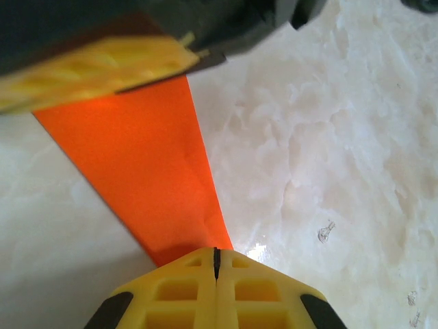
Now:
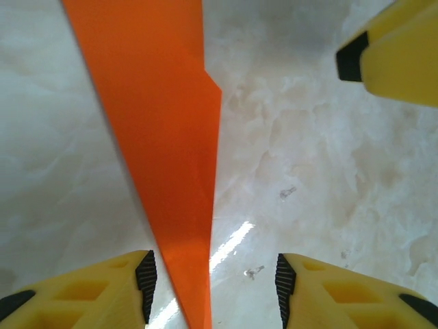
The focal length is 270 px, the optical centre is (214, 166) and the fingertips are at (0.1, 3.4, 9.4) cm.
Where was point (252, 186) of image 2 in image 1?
[281, 232]
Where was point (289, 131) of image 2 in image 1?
[310, 150]
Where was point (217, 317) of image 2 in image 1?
out of view
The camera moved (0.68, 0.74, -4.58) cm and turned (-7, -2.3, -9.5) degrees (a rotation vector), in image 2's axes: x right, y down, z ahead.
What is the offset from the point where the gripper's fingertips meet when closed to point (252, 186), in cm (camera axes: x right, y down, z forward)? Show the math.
Match in image 1: (281, 232)
Lens distortion: small
Corrected for the turn = (281, 232) rotated by (7, 2.3, 9.5) degrees = (282, 209)
Parallax in x = 282 - 252 = 30 px
Pixels from centre = 282 - 214 = 68 px
Depth = (focal length * move right - pixels from centre * move ahead) / parallax = (270 * 0.68 - 68 * (-4.58)) / 30 = (183.6 - (-311.44)) / 30 = 495.04 / 30 = 16.5 cm
Right of the camera = (x - centre x) * depth / focal length = (252 - 214) * 16.5 / 270 = 2.3 cm
Down from the camera = (y - centre y) * depth / focal length = (186 - 166) * 16.5 / 270 = 1.2 cm
From the fingertips = (right, down, depth) - fingertips = (2.3, 1.2, 16.5) - (0.1, 3.4, 9.4) = (2.2, -2.2, 7.1) cm
Would the fingertips close on that exact spot? no
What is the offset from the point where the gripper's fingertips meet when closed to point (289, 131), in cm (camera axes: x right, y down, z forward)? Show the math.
Match in image 1: (310, 150)
Lens distortion: small
Corrected for the turn = (310, 150) rotated by (7, 2.3, 9.5) degrees = (328, 134)
Parallax in x = 328 - 289 = 39 px
Pixels from centre = 328 - 214 = 114 px
Depth = (focal length * move right - pixels from centre * move ahead) / parallax = (270 * 0.68 - 114 * (-4.58)) / 39 = (183.6 - (-522.12)) / 39 = 705.72 / 39 = 18.1 cm
Right of the camera = (x - centre x) * depth / focal length = (289 - 214) * 18.1 / 270 = 5.0 cm
Down from the camera = (y - centre y) * depth / focal length = (131 - 166) * 18.1 / 270 = -2.3 cm
From the fingertips = (right, down, depth) - fingertips = (5.0, -2.3, 18.1) - (0.1, 3.4, 9.4) = (4.9, -5.7, 8.7) cm
Would the fingertips close on that exact spot? no
